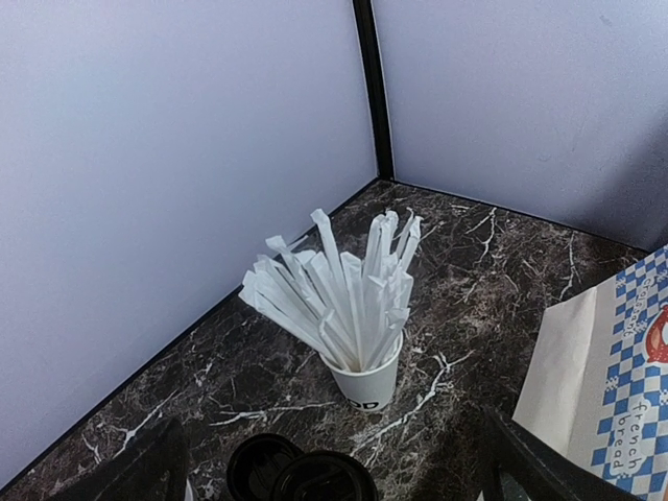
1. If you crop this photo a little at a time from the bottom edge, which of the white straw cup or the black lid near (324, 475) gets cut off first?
the black lid
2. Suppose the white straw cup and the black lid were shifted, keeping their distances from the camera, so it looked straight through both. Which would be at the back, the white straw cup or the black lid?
the white straw cup
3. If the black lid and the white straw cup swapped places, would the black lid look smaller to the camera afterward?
yes
